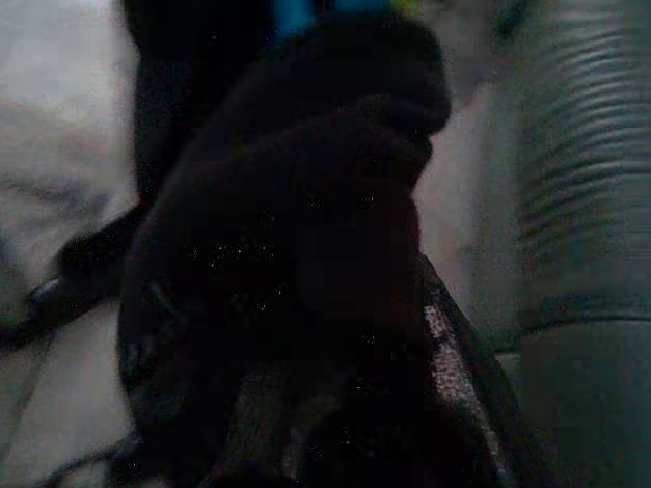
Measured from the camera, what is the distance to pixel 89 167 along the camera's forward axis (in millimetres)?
703

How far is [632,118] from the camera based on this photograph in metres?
0.39

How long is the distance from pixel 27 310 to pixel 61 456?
203 mm

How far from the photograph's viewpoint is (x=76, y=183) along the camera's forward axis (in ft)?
2.26

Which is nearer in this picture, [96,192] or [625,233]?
[625,233]

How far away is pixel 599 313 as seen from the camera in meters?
0.35

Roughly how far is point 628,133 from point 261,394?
458 millimetres

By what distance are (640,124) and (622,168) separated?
5.2 cm

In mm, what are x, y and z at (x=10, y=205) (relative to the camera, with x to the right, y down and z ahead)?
(-502, -62, 657)

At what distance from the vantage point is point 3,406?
57.0 cm

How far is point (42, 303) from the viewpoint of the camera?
22.86 inches

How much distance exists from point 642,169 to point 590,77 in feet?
0.41

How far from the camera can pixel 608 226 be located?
0.36 m

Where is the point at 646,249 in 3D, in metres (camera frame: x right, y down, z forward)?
(0.266, 0.005, 0.343)

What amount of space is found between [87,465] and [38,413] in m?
0.10

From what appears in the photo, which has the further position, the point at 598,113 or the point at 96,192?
the point at 96,192

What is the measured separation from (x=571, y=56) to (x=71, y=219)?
2.414ft

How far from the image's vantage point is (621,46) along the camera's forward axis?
0.43m

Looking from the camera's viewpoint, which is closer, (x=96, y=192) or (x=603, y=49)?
(x=603, y=49)

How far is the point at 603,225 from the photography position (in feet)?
1.21

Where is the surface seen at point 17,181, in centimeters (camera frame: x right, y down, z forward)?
(-50.4, -10.3, 67.2)
